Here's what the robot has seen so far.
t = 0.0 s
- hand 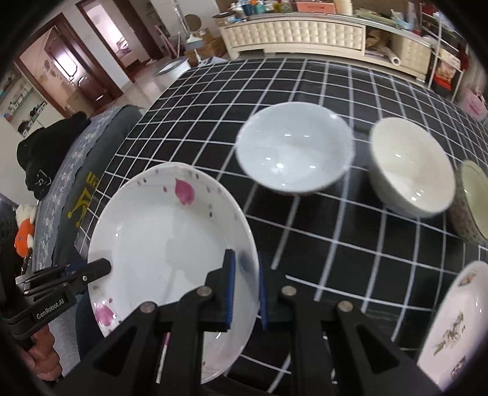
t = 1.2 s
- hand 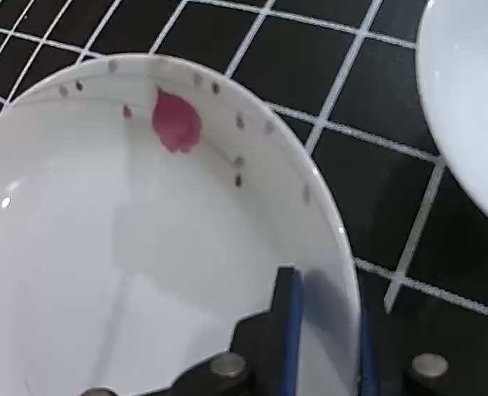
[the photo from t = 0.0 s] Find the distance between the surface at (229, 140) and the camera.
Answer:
25.6 cm.
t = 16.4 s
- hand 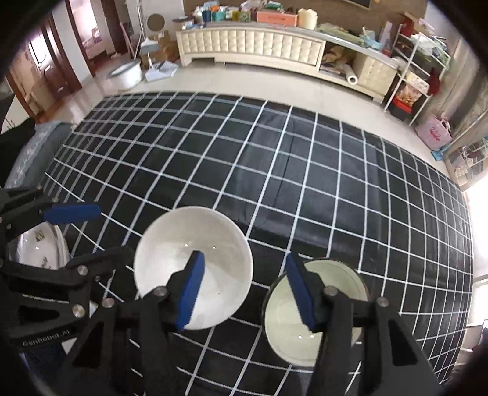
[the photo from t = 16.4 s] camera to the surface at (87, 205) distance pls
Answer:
11.9 cm.
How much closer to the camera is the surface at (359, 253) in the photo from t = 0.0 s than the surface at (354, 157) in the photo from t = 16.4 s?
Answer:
11.6 cm.
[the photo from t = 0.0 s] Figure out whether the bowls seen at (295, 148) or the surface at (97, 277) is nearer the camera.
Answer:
The surface at (97, 277).
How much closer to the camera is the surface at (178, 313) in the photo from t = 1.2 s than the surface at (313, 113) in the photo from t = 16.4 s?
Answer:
15.9 cm.
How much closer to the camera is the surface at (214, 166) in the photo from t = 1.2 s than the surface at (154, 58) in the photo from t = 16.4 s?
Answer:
95.9 cm.
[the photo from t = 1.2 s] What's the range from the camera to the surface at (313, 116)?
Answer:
17.2 cm.
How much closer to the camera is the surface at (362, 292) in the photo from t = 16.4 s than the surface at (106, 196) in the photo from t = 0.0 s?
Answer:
15.8 cm.
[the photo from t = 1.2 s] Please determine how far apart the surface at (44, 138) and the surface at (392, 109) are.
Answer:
14.6 cm.
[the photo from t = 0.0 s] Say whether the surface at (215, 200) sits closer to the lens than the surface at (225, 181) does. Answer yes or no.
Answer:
Yes.
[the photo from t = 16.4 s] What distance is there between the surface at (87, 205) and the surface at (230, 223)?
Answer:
13.3 cm.
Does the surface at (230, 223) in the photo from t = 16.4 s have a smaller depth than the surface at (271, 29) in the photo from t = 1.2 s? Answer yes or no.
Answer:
Yes.
